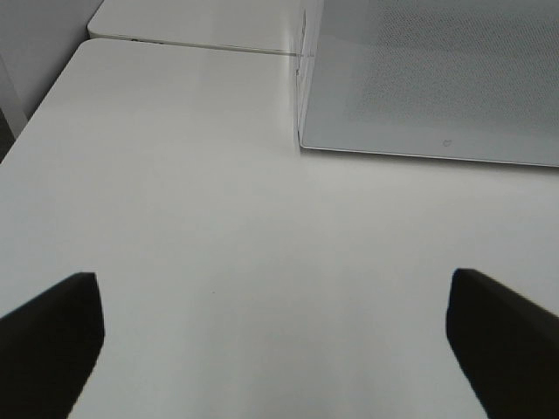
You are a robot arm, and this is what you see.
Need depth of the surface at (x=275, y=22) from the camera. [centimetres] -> 72.0 cm
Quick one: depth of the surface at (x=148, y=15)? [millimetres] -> 717 mm
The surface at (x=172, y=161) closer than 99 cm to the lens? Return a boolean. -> True
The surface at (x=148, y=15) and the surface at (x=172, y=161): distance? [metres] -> 0.350 m
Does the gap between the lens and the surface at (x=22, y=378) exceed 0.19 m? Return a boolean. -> False
